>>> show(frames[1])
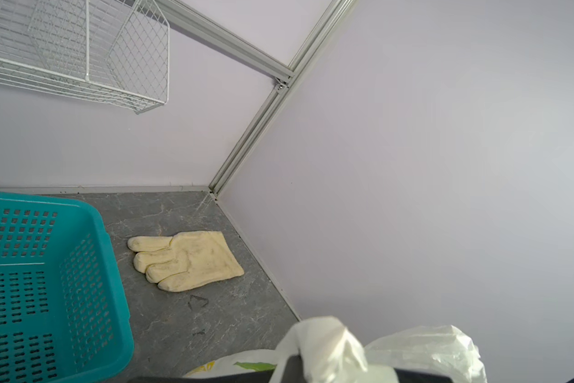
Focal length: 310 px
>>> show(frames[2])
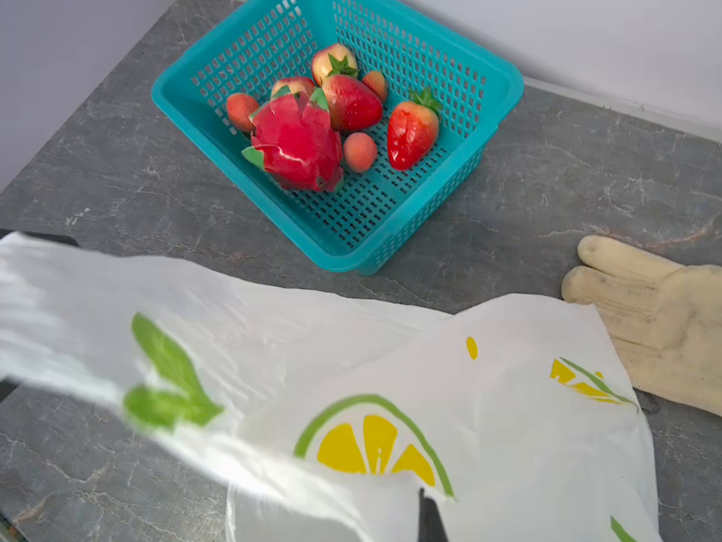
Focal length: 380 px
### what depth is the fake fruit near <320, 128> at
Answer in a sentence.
The range from the camera to the fake fruit near <320, 128> is 40.7 centimeters.

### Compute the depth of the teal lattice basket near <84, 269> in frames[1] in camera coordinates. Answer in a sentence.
The estimated depth of the teal lattice basket near <84, 269> in frames[1] from the camera is 45.4 centimeters.

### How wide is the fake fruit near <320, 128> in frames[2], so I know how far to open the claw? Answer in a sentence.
To fit around the fake fruit near <320, 128> in frames[2], the fingers should spread 9.1 centimeters.

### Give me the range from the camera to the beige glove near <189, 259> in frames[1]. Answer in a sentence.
The depth of the beige glove near <189, 259> in frames[1] is 67.8 centimeters.

